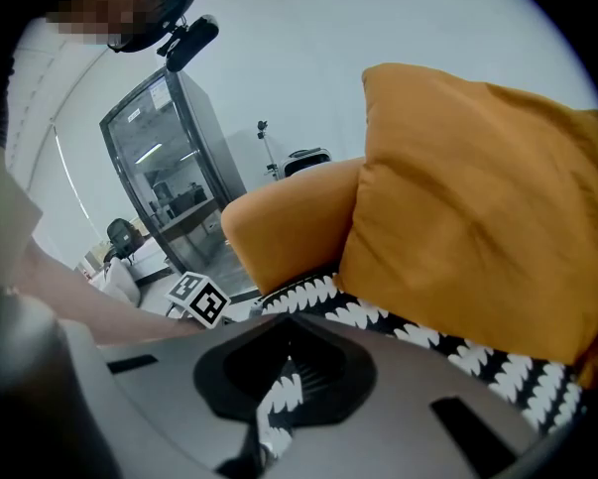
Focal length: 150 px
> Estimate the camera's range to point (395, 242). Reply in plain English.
The camera's distance to point (395, 242) comes out to 14.0 cm.
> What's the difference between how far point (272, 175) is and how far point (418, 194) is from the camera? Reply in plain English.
The front-to-back separation from point (418, 194) back to point (272, 175) is 76.6 cm.
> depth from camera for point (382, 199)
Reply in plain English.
The depth at point (382, 199) is 15.0 cm.
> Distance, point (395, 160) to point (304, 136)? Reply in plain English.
The real-world distance between point (395, 160) and point (304, 136) is approximately 96.2 cm.
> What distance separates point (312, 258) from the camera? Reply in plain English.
The depth at point (312, 258) is 25.8 cm.
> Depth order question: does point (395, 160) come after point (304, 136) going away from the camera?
no
